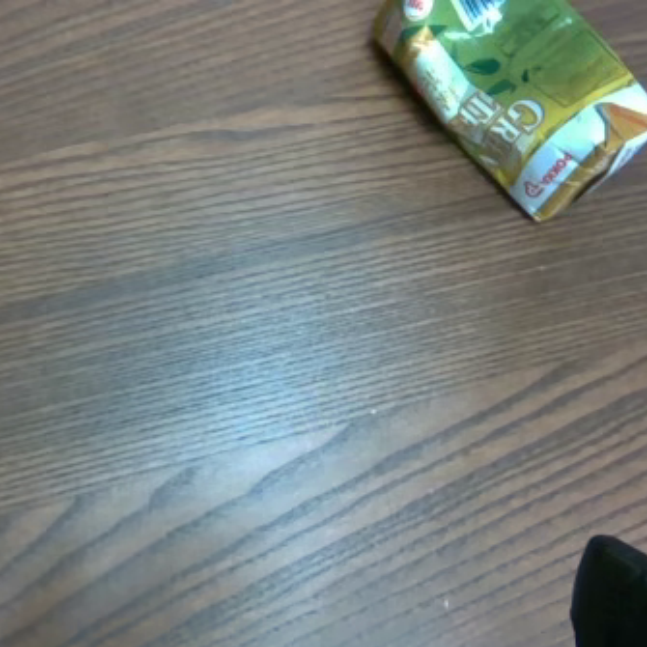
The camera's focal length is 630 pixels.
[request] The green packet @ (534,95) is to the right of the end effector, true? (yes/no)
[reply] yes
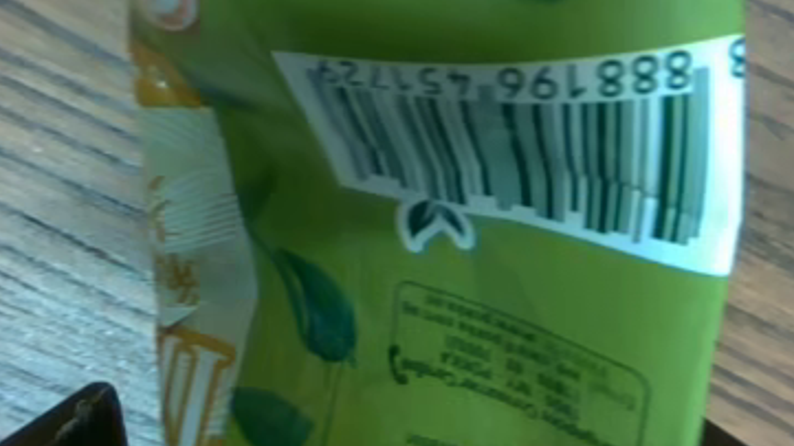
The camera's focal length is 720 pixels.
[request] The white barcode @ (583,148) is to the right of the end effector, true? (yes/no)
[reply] yes
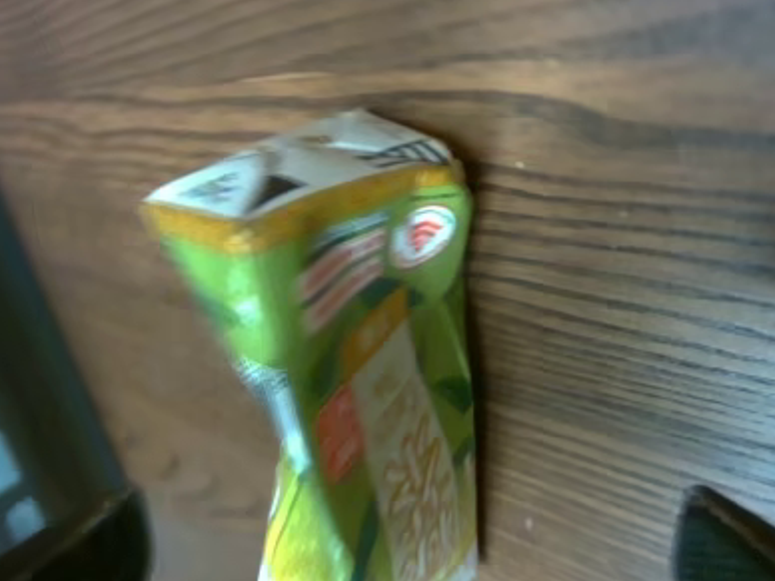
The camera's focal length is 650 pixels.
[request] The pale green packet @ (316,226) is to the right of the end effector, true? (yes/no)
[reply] no
